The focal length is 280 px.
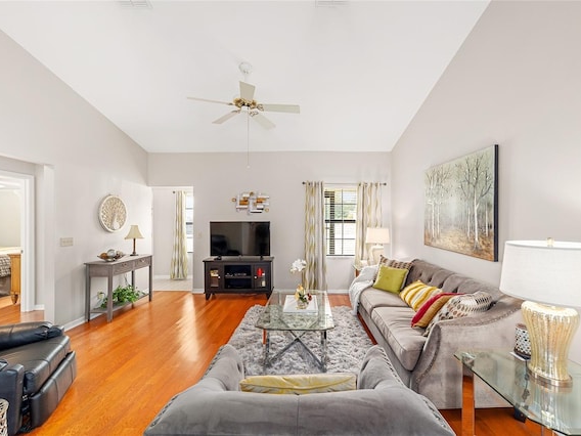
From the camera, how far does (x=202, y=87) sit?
384 cm

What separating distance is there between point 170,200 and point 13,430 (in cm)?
568

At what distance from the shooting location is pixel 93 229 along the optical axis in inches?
176

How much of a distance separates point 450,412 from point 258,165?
4.72 meters

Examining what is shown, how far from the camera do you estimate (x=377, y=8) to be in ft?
8.73

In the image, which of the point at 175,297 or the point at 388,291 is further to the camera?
the point at 175,297

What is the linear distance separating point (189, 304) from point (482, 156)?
4731mm

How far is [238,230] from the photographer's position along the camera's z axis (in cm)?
537

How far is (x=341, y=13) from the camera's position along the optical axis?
2.75 metres

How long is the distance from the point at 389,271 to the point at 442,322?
6.07 ft

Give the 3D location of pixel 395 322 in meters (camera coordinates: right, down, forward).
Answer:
(1.02, 1.01, 2.68)

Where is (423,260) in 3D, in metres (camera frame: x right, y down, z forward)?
(1.97, 0.62, 4.07)

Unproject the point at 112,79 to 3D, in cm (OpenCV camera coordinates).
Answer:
(-231, -180, 377)

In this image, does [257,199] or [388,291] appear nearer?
[388,291]

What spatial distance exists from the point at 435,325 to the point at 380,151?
13.3 ft

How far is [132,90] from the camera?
398cm

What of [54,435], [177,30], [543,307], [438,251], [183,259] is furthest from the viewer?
[183,259]

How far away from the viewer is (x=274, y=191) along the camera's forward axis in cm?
560

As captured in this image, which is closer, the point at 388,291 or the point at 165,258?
the point at 388,291

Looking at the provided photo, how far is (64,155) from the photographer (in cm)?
393

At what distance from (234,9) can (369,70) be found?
5.47 ft

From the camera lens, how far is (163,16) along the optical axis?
2.87 metres

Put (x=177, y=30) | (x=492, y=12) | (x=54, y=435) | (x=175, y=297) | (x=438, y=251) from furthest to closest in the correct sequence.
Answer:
(x=175, y=297), (x=438, y=251), (x=177, y=30), (x=492, y=12), (x=54, y=435)
